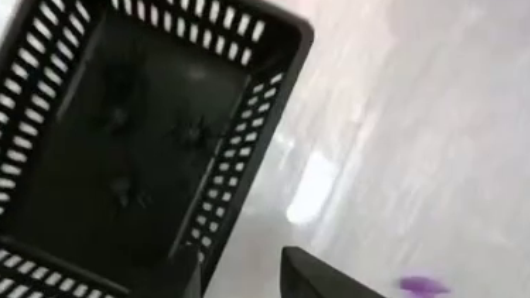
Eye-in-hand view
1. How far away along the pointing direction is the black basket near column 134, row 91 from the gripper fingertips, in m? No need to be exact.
0.14 meters more.
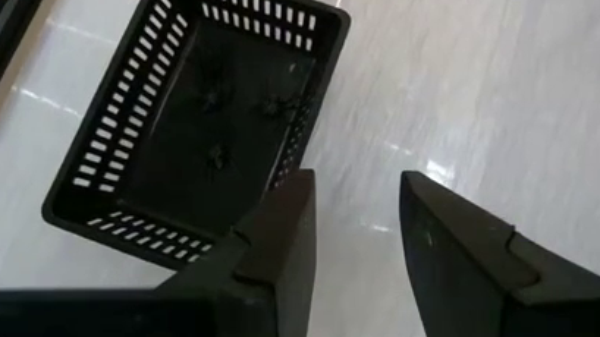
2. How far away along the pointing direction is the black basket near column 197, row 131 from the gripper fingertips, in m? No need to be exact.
0.17 meters more.
